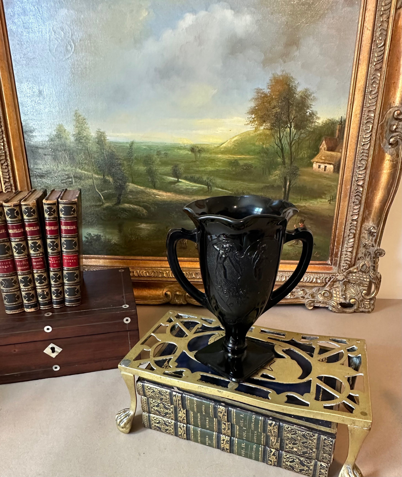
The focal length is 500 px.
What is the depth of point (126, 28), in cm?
61.9
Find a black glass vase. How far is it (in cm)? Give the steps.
Position in the image: (239, 271)
Edges: (232, 380), (243, 195)
Apparent span = √((243 - 232)² + (380 - 195)²) = 185 px
Physical span ≈ 17.5 cm
Distance from the camera = focal length · physical span / apparent span = 500 · 17.5 / 185 = 47.3 cm
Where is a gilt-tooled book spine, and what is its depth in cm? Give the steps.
Position in the image: (245, 422)
Edges: (136, 387), (332, 451)
Apparent span = √((332 - 136)² + (451 - 387)²) = 206 px
Physical span ≈ 19.2 cm
Distance from the camera = focal length · physical span / apparent span = 500 · 19.2 / 206 = 46.6 cm
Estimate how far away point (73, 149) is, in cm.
66.9
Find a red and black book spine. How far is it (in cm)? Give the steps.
Position in the image: (37, 244)
Edges: (31, 191), (44, 308)
Apparent span = √((44 - 31)² + (308 - 191)²) = 118 px
Physical span ≈ 13.8 cm
Distance from the camera = focal length · physical span / apparent span = 500 · 13.8 / 118 = 58.5 cm
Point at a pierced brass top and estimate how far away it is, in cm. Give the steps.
Position in the image: (286, 369)
Edges: (134, 346), (368, 389)
Apparent span = √((368 - 134)² + (389 - 346)²) = 238 px
Physical span ≈ 23.6 cm
Distance from the camera = focal length · physical span / apparent span = 500 · 23.6 / 238 = 49.6 cm
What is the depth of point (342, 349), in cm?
52.3
